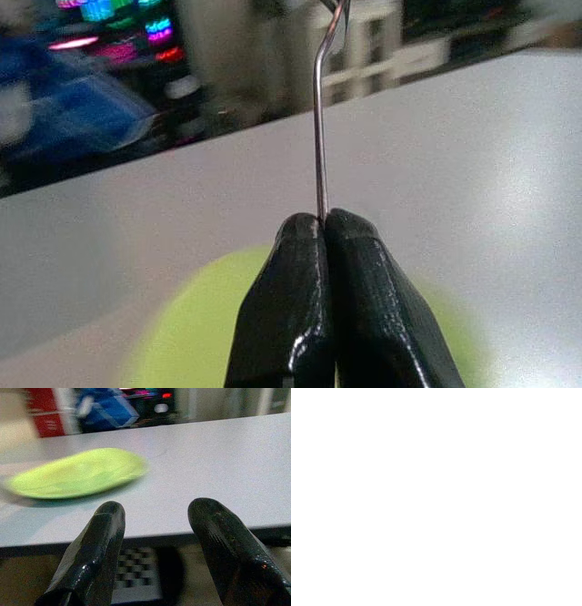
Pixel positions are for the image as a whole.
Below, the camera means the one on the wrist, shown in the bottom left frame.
- closest between the spot at (66, 398) and the plate at (77, 472): plate at (77, 472)
- the spot at (37, 418) range from camera (centimetres): 84.7
- range to the spot at (100, 423) (centimetres): 87.6
- the spot at (20, 413) or the spot at (45, 525) farther away: spot at (20, 413)
- estimated depth of the spot at (184, 583) (centimetres): 75.8
- camera-to-spot at (201, 471) distance (centimetres): 29.3
- measured distance the spot at (201, 471) to the spot at (184, 583) (centimetres): 62.2
